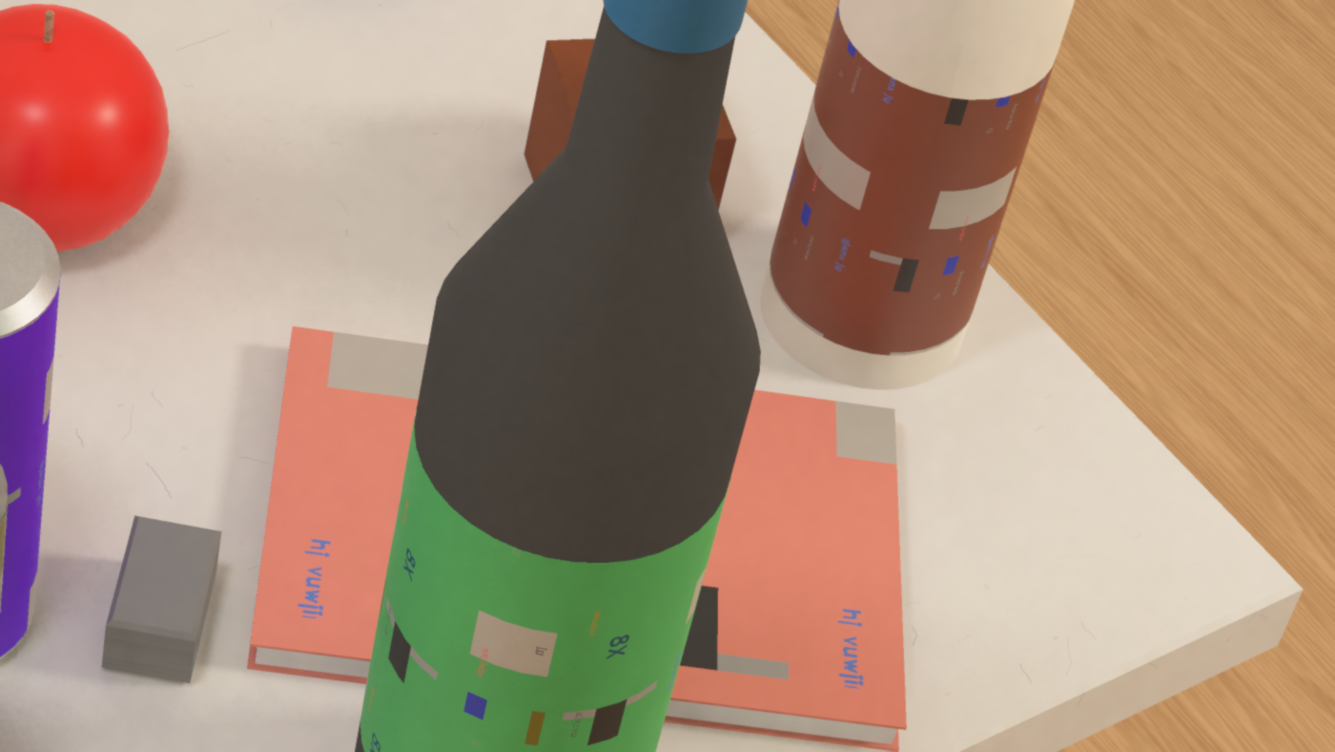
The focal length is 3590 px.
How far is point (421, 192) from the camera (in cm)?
112.3
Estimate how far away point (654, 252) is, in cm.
78.1
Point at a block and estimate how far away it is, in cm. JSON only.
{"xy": [161, 599], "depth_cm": 96.2}
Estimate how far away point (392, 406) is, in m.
1.041
